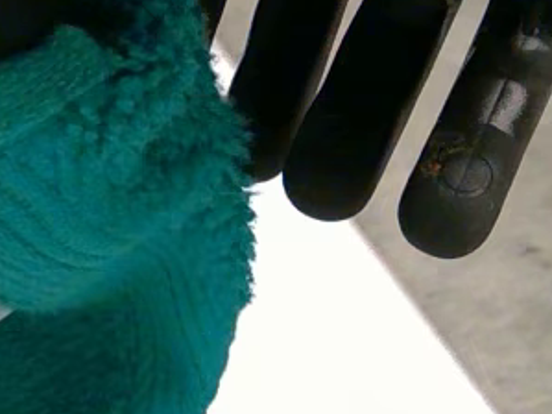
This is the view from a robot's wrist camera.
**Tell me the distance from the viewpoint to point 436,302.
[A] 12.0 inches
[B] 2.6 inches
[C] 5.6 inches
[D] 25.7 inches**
[D] 25.7 inches

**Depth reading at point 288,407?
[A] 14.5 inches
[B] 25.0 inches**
[A] 14.5 inches

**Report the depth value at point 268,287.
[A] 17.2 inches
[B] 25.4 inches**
[A] 17.2 inches

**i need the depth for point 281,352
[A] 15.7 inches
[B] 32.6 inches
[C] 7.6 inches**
[A] 15.7 inches

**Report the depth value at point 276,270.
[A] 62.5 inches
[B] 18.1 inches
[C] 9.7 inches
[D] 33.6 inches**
[B] 18.1 inches

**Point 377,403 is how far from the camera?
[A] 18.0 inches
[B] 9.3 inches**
[A] 18.0 inches

